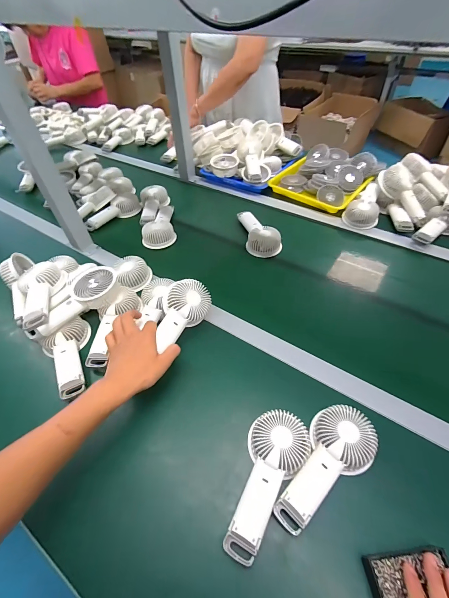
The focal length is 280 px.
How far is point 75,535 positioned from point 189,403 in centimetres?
22.7

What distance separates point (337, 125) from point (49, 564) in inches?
102.03

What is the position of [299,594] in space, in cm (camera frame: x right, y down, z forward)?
(8.6, 34.0, 32.5)

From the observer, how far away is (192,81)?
1.19 m

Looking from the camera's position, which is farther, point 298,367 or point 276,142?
point 276,142

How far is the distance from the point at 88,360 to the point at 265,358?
0.32 metres

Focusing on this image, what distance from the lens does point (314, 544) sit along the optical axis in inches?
13.71

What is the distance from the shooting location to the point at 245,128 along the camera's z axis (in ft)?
3.20

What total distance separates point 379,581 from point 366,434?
149 millimetres

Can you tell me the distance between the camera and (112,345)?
0.46m

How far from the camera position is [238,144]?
919 mm

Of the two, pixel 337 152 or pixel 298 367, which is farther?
pixel 337 152

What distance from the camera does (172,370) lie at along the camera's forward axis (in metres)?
0.52

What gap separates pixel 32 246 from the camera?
0.75 metres

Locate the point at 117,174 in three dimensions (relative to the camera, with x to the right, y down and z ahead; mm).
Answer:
(-366, -426, 967)

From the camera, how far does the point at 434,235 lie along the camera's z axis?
2.224ft

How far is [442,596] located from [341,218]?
726mm

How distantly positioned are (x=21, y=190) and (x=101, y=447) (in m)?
0.93

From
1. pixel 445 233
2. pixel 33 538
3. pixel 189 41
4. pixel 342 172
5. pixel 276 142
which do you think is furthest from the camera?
pixel 189 41

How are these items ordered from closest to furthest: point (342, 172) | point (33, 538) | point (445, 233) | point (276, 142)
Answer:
point (33, 538) → point (445, 233) → point (342, 172) → point (276, 142)

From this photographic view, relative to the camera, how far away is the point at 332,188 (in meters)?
0.80

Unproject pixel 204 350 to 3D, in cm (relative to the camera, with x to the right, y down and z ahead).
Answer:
(-3.9, 9.7, 53.9)

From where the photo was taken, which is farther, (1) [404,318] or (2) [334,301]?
(2) [334,301]
